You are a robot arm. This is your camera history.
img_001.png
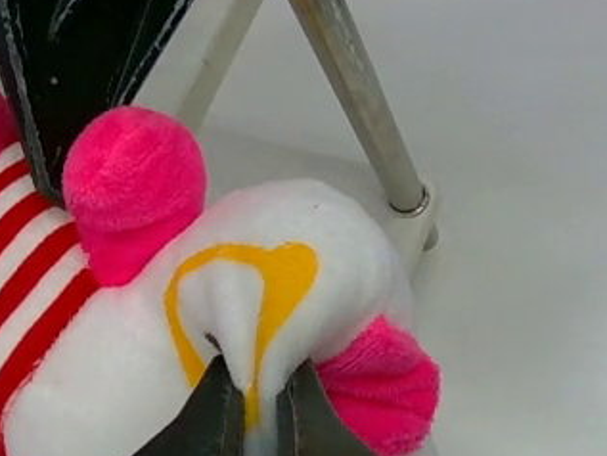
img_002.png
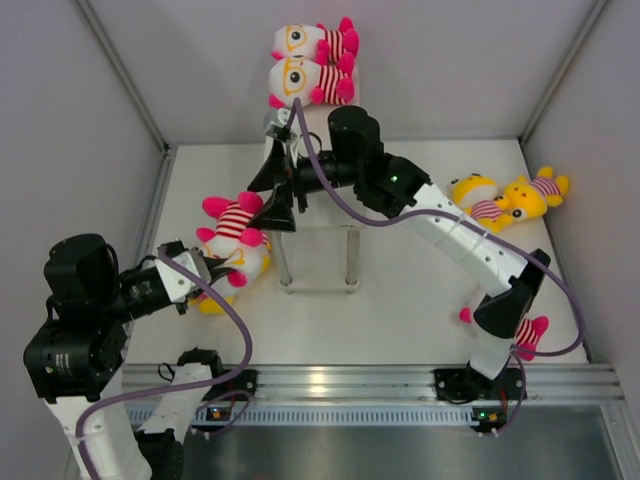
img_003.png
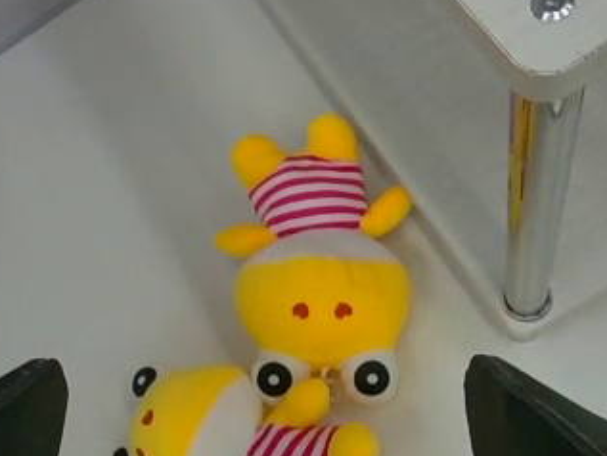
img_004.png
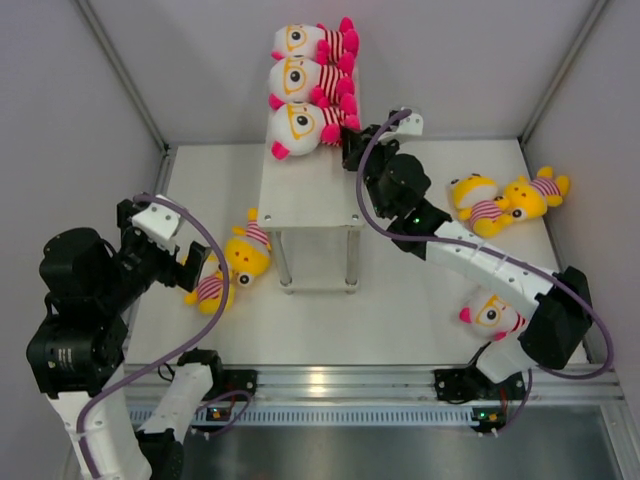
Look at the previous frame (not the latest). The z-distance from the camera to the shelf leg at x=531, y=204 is 32.9 cm.
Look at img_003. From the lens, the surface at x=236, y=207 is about 62.7 cm away.
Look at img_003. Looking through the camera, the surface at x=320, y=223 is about 53.2 cm away.
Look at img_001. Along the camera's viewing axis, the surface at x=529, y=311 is 54.6 cm out.
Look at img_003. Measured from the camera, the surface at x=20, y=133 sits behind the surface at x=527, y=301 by 26.8 cm.
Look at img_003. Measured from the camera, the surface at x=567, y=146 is 28.6 cm away.
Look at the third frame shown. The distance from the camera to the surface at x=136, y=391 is 53.3 cm.
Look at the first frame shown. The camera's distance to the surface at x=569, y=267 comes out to 55.2 cm.
